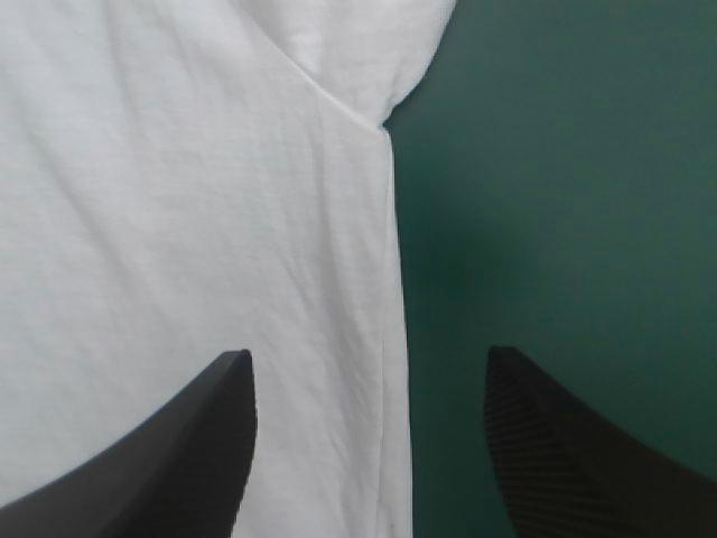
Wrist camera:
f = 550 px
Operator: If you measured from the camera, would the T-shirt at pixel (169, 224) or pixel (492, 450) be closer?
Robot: pixel (492, 450)
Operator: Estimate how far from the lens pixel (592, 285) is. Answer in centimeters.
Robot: 19.8 centimeters
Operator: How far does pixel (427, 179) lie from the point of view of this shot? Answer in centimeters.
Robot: 19.9 centimeters
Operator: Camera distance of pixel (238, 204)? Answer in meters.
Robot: 0.197 meters
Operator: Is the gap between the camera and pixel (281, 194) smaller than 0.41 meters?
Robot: yes
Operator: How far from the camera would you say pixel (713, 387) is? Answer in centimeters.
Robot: 19.9 centimeters
